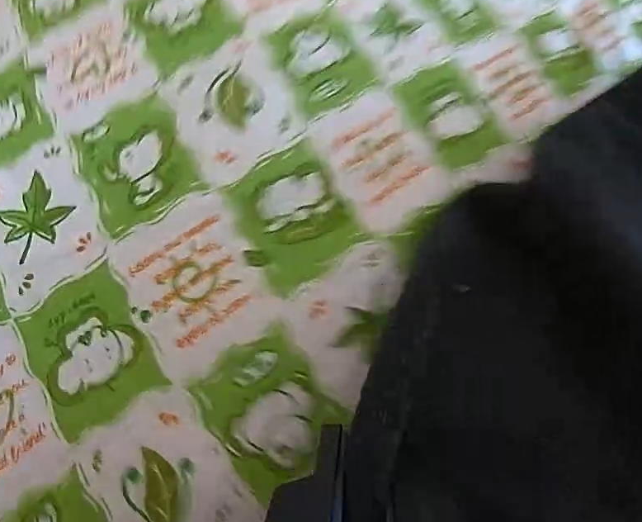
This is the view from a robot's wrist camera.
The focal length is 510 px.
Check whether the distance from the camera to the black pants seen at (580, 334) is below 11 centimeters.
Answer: No
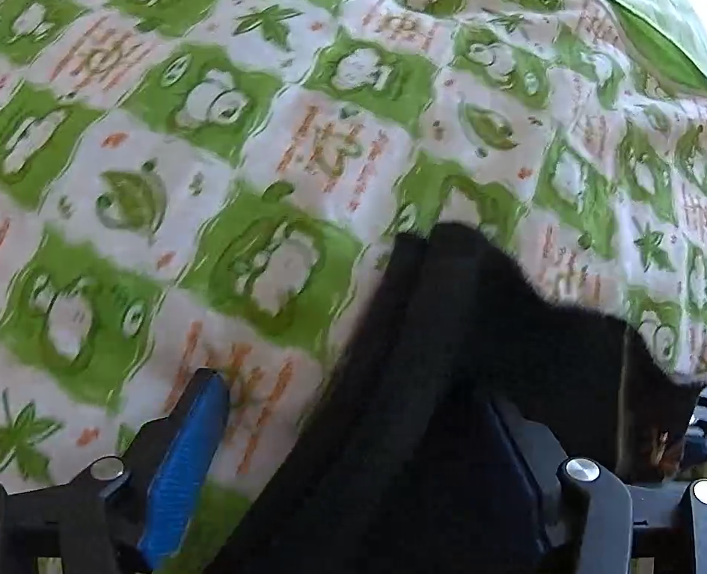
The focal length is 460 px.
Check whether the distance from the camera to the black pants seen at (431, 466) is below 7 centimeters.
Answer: No
